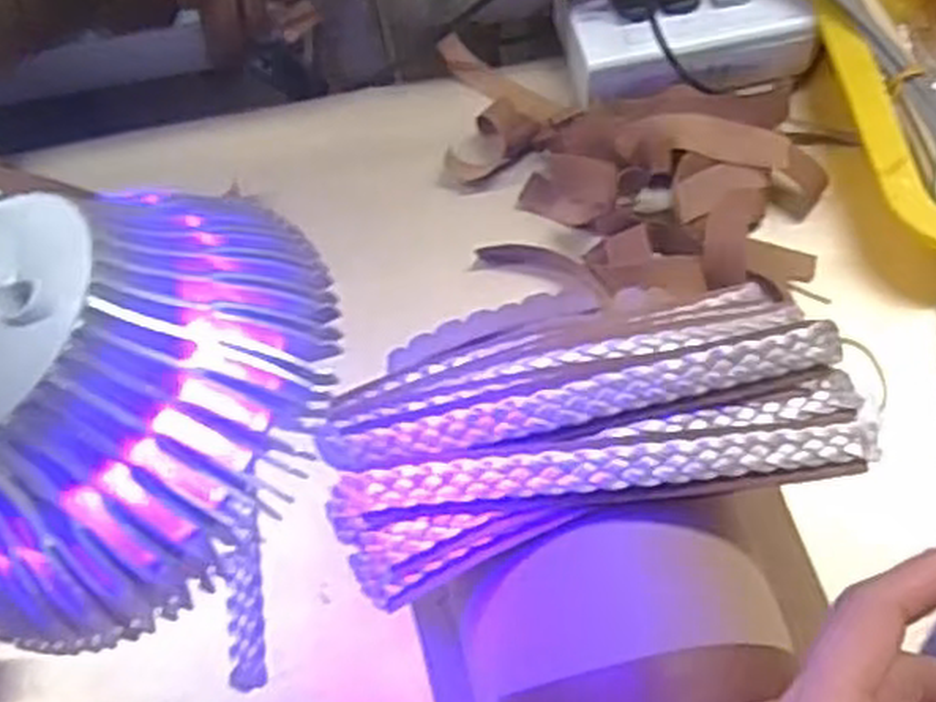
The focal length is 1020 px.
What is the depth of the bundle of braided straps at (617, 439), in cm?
33.3
